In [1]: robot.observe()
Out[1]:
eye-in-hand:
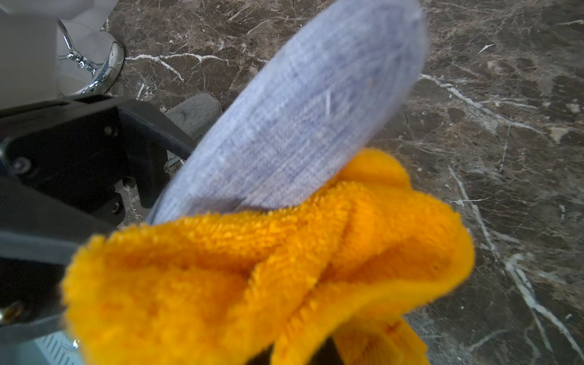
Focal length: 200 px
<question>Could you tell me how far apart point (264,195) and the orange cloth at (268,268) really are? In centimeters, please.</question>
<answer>1.9 centimeters</answer>
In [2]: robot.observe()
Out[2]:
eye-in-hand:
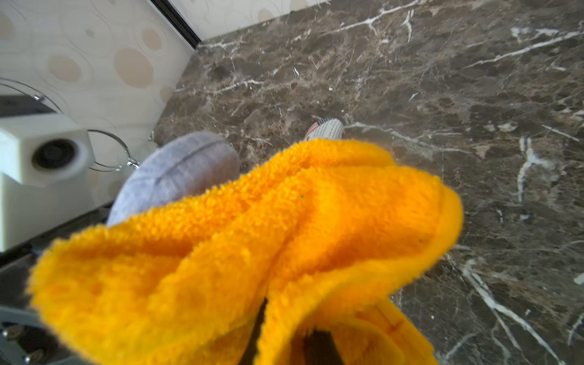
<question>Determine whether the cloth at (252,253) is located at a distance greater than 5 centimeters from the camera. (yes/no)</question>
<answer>yes</answer>
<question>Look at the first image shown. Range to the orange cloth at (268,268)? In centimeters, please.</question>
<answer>5.6 centimeters</answer>
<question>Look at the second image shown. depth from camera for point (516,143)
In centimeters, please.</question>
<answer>22.4 centimeters</answer>
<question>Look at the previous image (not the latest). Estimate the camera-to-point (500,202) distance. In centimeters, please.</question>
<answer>19.5 centimeters</answer>
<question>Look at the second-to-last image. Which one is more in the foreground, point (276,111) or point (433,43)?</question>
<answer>point (276,111)</answer>
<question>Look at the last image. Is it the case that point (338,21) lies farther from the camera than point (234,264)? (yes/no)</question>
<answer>yes</answer>
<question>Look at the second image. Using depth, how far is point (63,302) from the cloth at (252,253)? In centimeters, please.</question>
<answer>4.9 centimeters</answer>
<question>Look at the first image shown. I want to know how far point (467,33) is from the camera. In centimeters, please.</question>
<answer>24.2 centimeters</answer>
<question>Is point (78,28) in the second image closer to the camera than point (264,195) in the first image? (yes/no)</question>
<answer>no</answer>
